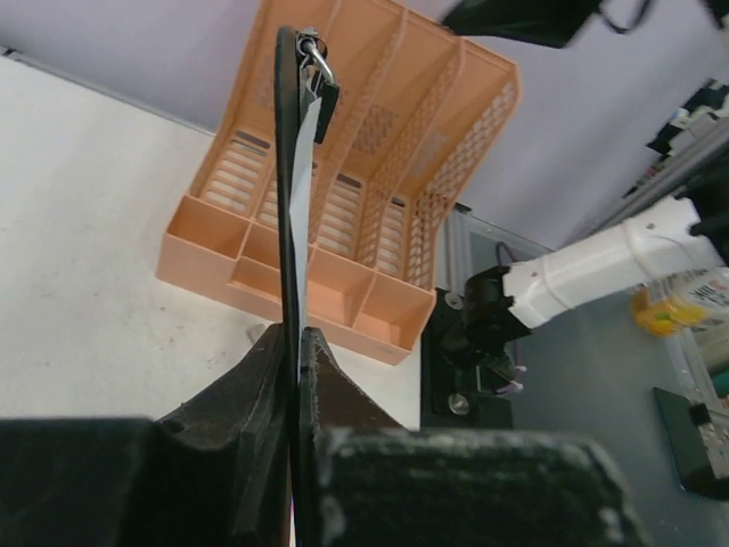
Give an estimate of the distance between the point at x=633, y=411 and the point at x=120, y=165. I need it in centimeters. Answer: Around 84.5cm.
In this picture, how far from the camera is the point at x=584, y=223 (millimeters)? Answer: Around 929mm.
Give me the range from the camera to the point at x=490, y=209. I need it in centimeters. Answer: Around 91.1cm.
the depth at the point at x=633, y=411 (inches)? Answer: Around 31.7in.
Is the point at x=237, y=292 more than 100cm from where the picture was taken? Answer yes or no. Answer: No.
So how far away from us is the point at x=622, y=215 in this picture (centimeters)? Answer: Around 84.7cm.
